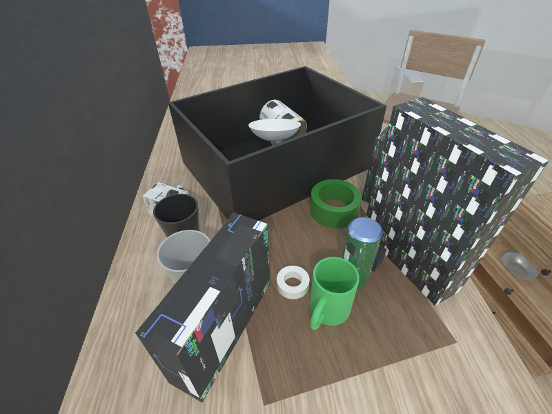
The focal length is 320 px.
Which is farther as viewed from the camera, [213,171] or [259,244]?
[213,171]

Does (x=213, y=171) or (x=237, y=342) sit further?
(x=213, y=171)

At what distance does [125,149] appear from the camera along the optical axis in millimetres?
1130

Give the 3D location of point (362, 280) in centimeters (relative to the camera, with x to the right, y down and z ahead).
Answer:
(14.9, 12.6, 55.3)

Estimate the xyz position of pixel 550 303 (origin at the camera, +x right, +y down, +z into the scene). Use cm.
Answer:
(113.7, 39.8, 133.2)

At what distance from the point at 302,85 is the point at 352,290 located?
2.168ft

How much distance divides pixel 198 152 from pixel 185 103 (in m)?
0.154

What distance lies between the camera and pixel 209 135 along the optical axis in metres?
0.851

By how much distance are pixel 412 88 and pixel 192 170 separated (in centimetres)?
227.3

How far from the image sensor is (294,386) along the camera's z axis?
45.9 cm

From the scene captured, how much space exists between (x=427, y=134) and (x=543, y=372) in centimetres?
139.7

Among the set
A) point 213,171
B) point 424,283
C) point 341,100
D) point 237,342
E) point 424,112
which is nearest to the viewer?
point 424,112

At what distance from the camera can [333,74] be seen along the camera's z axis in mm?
1304

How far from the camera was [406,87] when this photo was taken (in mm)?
2562

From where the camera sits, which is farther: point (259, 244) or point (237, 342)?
point (237, 342)

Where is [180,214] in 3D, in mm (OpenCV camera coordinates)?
(-193, 16, 652)

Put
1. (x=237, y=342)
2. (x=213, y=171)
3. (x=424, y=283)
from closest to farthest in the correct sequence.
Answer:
(x=237, y=342), (x=424, y=283), (x=213, y=171)

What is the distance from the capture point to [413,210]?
0.518 metres

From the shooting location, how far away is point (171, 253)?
563 millimetres

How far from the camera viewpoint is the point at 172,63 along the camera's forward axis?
2.015m

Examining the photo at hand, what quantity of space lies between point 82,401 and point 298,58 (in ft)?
4.644

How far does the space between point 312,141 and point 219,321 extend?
394mm

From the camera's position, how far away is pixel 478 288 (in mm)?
1538
